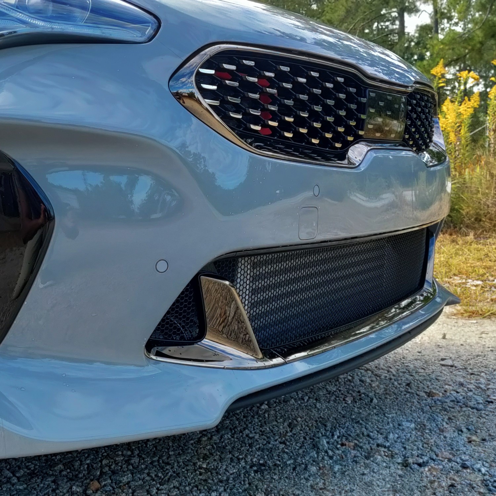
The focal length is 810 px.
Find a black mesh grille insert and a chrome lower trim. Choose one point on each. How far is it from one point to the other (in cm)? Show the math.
Black mesh grille insert: pixel (304, 105), depth ≈ 190.8 cm
Chrome lower trim: pixel (242, 339), depth ≈ 183.0 cm
Difference in the image plane ≈ 56.3 cm
Depth difference = 190.8 − 183.0 = 7.8 cm
Straight-line distance = √(difference in the image plane² + depth difference²) = √(56.3² + 7.8²) = 56.8 cm
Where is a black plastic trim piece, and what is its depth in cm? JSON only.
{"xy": [331, 370], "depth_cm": 197.1}
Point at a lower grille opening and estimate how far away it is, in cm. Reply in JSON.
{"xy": [306, 290], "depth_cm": 204.0}
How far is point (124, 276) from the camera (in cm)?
165.8
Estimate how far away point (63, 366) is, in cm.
164.3
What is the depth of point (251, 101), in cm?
181.6
